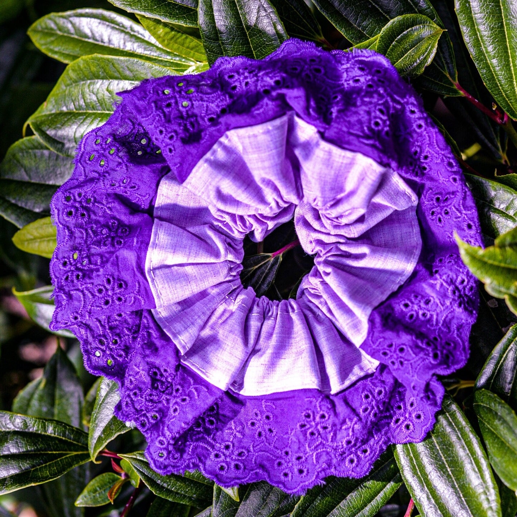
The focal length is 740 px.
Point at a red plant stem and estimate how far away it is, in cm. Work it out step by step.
Location: (483, 108)
Endpoints: (455, 85), (506, 123)
Apparent span = sqrt((506 - 455)^2 + (123 - 85)^2) = 64 px
True span ≈ 2.5 cm
Depth = focal length * true span / apparent span = 740 * 2.5 / 64 = 28.9 cm
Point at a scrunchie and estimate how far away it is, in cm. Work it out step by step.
Location: (193, 256)
Endpoints: (252, 61), (289, 492)
Apparent span = sqrt((289 - 252)^2 + (492 - 61)^2) = 433 px
True span ≈ 15.9 cm
Depth = focal length * true span / apparent span = 740 * 15.9 / 433 = 27.2 cm
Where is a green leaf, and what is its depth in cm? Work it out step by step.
Location: (100, 38)
Endpoints: (30, 25), (193, 61)
Apparent span = sqrt((193 - 30)^2 + (61 - 25)^2) = 167 px
True span ≈ 7.2 cm
Depth = focal length * true span / apparent span = 740 * 7.2 / 167 = 31.9 cm
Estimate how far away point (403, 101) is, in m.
0.252
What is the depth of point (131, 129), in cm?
27.1
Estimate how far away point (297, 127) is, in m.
0.257
